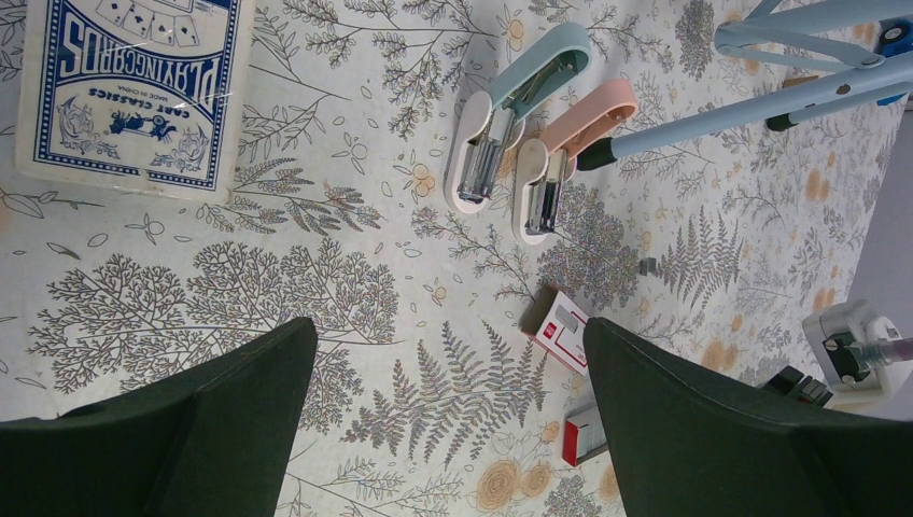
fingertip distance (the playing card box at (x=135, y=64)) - 145 millimetres
